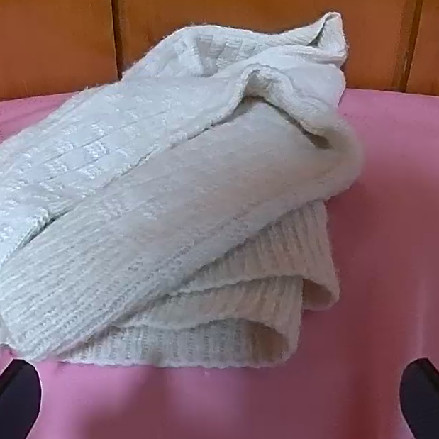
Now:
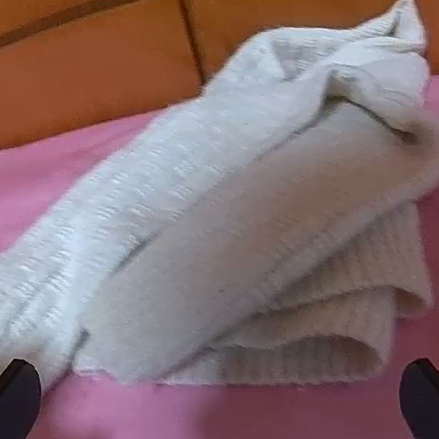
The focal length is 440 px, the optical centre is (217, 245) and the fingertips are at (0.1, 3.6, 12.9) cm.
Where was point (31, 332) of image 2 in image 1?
out of view
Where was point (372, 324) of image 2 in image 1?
[281, 312]
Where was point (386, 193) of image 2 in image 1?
[297, 189]
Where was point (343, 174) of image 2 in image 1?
[257, 167]
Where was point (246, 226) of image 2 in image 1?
[159, 209]
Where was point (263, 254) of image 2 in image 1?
[175, 237]
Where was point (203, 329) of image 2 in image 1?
[112, 307]
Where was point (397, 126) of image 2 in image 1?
[311, 130]
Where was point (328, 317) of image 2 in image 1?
[237, 302]
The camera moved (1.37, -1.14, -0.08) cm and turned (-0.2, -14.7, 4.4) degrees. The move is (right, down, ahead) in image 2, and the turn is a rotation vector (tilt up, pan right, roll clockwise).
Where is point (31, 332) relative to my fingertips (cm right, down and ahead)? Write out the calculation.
In image 1: out of view, so can't triangulate
Depth ~ 27.7 cm
Right of the camera ~ -12.7 cm
Down from the camera ~ 5.9 cm
From the fingertips = (right, down, depth) - fingertips = (-12.7, 5.9, 27.7) - (0.1, 3.6, 12.9) = (-12.8, 2.3, 14.8) cm
Between the fingers? no
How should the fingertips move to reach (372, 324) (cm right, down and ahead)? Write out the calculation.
In image 1: (281, 312)
Lens distortion: too large to triangulate
Depth ~ 21.2 cm
Right of the camera ~ 7.9 cm
Down from the camera ~ 4.0 cm
From the fingertips = (right, down, depth) - fingertips = (7.9, 4.0, 21.2) - (0.1, 3.6, 12.9) = (7.8, 0.4, 8.3) cm
Between the fingers? no
